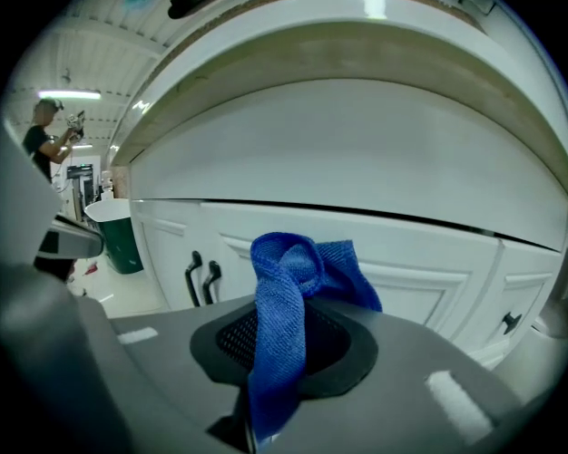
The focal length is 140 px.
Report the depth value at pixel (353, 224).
about 8.5cm

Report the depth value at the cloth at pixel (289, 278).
about 8.7cm

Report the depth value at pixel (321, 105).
about 7.1cm

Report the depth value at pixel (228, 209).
about 12.1cm

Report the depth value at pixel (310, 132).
about 8.0cm

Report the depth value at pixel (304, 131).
about 8.1cm

